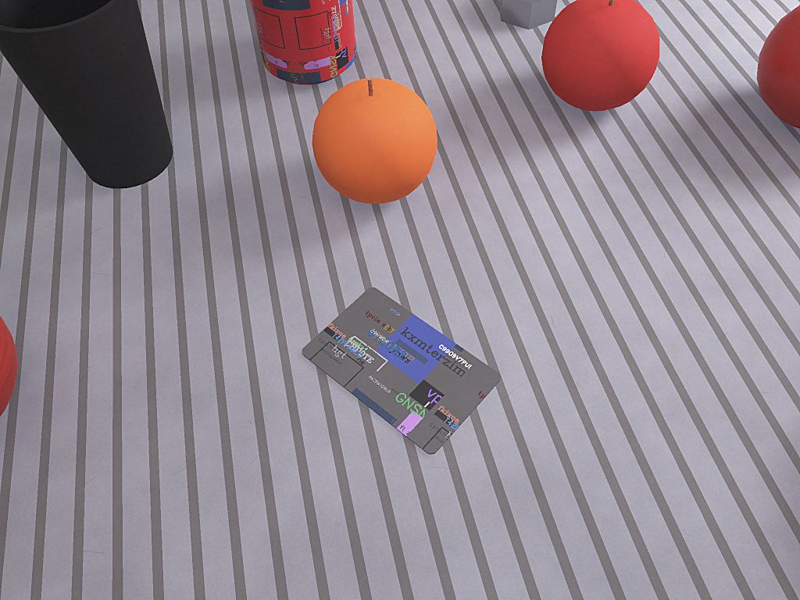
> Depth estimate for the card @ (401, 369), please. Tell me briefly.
34.7 cm.
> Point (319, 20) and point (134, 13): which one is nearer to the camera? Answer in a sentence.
Point (134, 13) sits closer.
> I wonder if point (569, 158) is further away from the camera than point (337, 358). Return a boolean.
true
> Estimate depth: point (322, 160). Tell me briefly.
38.1 cm or so.
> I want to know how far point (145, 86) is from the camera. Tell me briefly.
About 38.8 cm.
